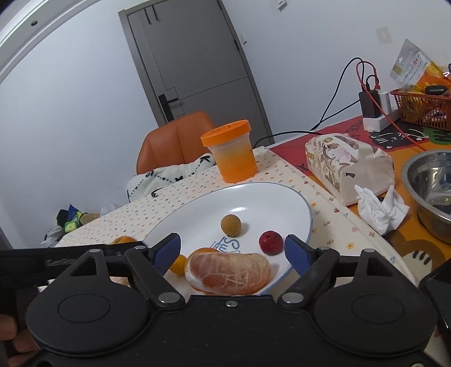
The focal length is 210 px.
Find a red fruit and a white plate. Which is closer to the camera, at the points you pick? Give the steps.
Red fruit: at (270, 241), depth ≈ 19.5 cm
White plate: at (265, 207), depth ≈ 25.9 cm
Depths: 19.5 < 25.9
Closer: red fruit
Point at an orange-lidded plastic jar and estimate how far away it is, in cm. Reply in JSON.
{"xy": [227, 142], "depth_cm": 37.3}
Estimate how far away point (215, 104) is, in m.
1.611
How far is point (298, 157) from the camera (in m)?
0.422
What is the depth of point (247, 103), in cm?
166.2
